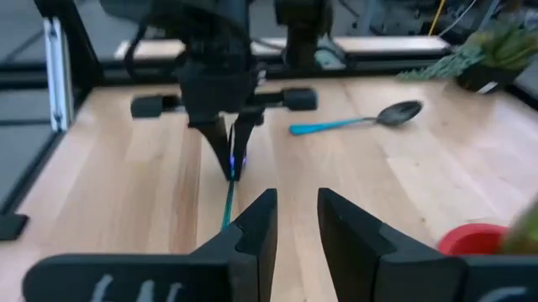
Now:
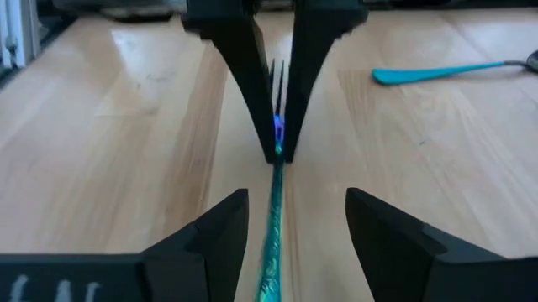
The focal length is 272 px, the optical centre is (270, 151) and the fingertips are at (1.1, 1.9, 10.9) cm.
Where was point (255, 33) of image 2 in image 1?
[219, 122]
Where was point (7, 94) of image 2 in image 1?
[62, 150]
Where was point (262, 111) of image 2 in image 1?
[223, 156]
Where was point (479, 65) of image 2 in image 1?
[350, 120]
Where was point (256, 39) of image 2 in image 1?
[221, 125]
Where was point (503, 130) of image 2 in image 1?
[355, 160]
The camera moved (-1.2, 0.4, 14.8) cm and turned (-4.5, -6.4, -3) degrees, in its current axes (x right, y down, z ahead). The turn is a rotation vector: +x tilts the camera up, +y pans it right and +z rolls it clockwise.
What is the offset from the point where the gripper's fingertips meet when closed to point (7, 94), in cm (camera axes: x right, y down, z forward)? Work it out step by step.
Same point in image 1: (62, 150)
Lens distortion: small
Corrected for the turn = (62, 150) rotated by (4.5, 6.4, 3) degrees = (107, 120)
Parallax in x = 107 - 7 = 100 px
Pixels from centre = 107 - 270 = -163 px
Depth = (focal length · move right - pixels from centre · move ahead) / parallax = (272 · (-1.2) - (-163) · 14.8) / 100 = (-326.4 - (-2412.4)) / 100 = 2086 / 100 = 20.9 cm
Right of the camera ≈ -20.4 cm
Down from the camera ≈ -4.5 cm
Offset = (right, down, depth) - fingertips = (-20.4, -4.5, 20.9) - (1.1, 1.9, 10.9) = (-21.5, -6.4, 10.0) cm
Would closing now pinch that exact spot? no
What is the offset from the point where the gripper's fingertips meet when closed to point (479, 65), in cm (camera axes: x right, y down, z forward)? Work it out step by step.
Same point in image 1: (350, 120)
Lens distortion: small
Corrected for the turn = (350, 120) rotated by (4.5, 6.4, 3) degrees = (388, 102)
Parallax in x = 388 - 479 = -91 px
Pixels from centre = 388 - 270 = 118 px
Depth = (focal length · move right - pixels from centre · move ahead) / parallax = (272 · (-1.2) - 118 · 14.8) / (-91) = (-326.4 - 1746.4) / (-91) = -2072.8 / (-91) = 22.8 cm
Right of the camera ≈ 17.8 cm
Down from the camera ≈ -7.4 cm
Offset = (right, down, depth) - fingertips = (17.8, -7.4, 22.8) - (1.1, 1.9, 10.9) = (16.7, -9.3, 11.9) cm
Would closing now pinch that exact spot? no
